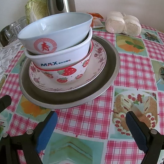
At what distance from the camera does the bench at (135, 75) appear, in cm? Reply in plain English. Measured from the camera, the bench at (135, 75) is 22.6 centimeters away.
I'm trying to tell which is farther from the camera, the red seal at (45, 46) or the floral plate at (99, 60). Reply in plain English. As for the red seal at (45, 46) and the floral plate at (99, 60), the farther away is the floral plate.
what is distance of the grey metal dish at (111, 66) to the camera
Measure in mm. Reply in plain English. The grey metal dish at (111, 66) has a depth from the camera of 176 millimeters.
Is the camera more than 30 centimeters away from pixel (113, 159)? No
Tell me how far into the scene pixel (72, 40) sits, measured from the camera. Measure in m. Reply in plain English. Measured from the camera, pixel (72, 40) is 0.104 meters away.
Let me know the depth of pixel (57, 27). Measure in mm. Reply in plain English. Relative to the camera, pixel (57, 27) sits at a depth of 166 millimeters.
